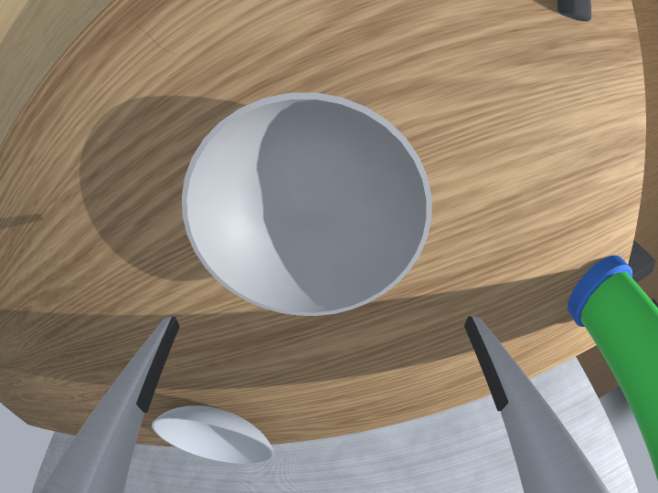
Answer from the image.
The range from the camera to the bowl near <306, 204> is 19 centimeters.
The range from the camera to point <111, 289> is 24 centimeters.
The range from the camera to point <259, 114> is 14 centimeters.
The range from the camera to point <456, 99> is 16 centimeters.
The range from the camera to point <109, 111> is 15 centimeters.
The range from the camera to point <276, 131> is 16 centimeters.
